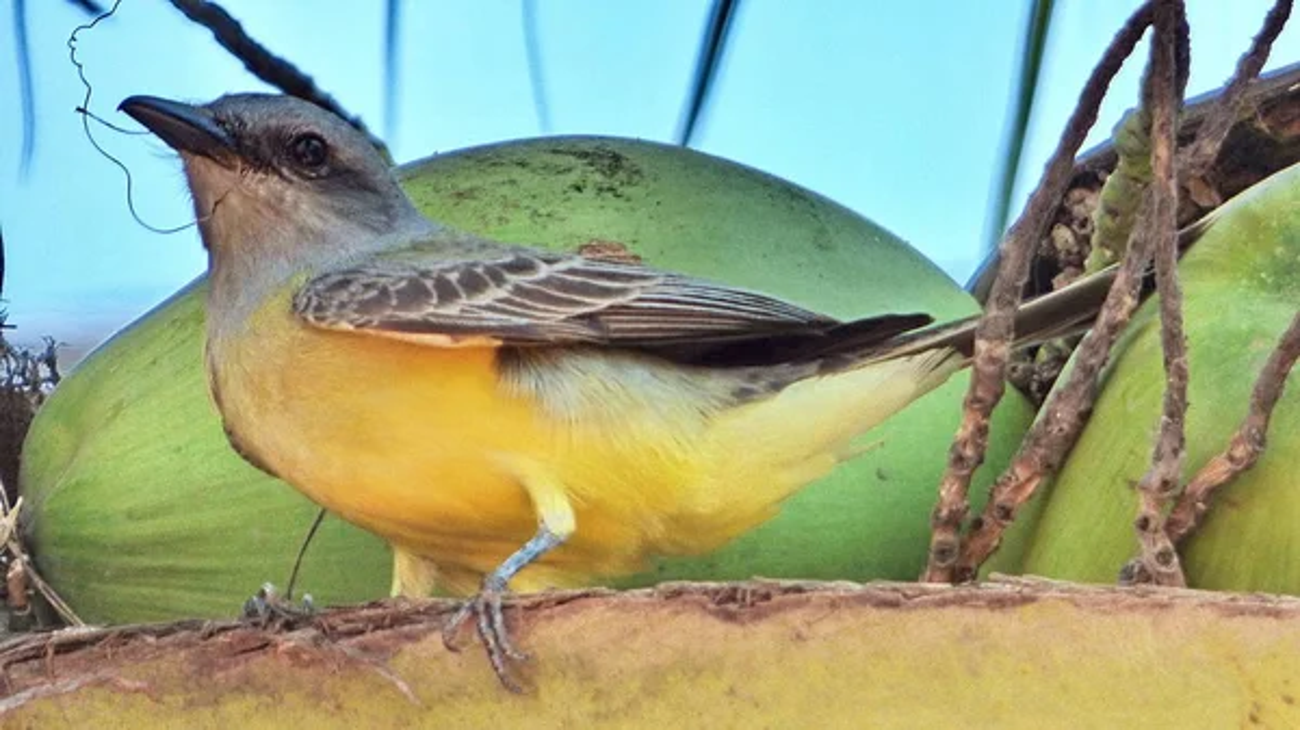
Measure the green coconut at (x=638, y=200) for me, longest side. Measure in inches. I'd guess 7.5 in.
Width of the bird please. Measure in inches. Just about 2.8 in.
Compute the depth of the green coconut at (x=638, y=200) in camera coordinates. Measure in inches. It's roughly 23.8 in from the lens.
